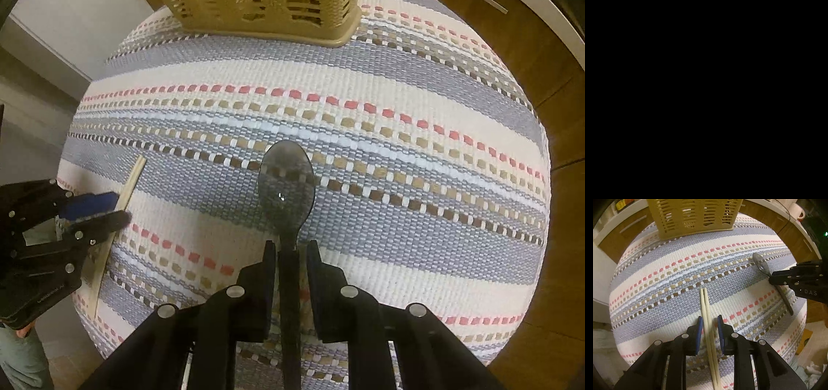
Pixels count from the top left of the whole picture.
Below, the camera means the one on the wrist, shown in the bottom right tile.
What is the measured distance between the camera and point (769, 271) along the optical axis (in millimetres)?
180

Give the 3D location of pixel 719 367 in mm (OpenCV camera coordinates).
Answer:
(15, 127, 124)

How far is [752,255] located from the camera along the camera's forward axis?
18.6 centimetres

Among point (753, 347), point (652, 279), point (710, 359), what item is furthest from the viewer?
point (652, 279)

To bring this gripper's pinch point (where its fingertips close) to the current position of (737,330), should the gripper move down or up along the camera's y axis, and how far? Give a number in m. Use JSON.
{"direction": "down", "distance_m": 0.024}

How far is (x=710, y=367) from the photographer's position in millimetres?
120

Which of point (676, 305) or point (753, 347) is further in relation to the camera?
point (676, 305)

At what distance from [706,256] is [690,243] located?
55 millimetres

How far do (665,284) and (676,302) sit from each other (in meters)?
0.042

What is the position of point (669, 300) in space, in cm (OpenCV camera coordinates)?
(-7.2, 0.8, 14.6)

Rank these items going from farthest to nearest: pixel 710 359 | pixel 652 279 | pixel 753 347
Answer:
pixel 652 279 → pixel 710 359 → pixel 753 347

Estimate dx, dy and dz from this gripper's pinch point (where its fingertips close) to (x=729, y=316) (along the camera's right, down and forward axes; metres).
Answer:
(0.033, 0.000, 0.018)

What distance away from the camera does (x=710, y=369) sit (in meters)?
0.120

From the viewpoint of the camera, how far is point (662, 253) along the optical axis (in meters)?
0.167

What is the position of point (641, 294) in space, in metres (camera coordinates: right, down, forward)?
(-0.137, -0.003, 0.143)

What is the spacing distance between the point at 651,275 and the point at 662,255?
5.1 centimetres

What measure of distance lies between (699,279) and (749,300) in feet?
0.326

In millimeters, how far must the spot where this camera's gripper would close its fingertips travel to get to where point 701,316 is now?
20

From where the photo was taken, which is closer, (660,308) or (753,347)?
(753,347)

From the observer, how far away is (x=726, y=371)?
0.404 ft

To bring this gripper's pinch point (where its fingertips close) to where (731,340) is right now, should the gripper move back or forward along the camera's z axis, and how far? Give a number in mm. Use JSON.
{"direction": "back", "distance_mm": 54}

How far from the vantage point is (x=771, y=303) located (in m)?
0.162

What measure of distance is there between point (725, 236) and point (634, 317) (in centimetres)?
28.5

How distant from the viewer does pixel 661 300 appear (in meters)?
0.144

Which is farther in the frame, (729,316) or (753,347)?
(729,316)

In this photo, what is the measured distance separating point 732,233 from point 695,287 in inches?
7.16

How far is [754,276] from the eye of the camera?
0.565 ft
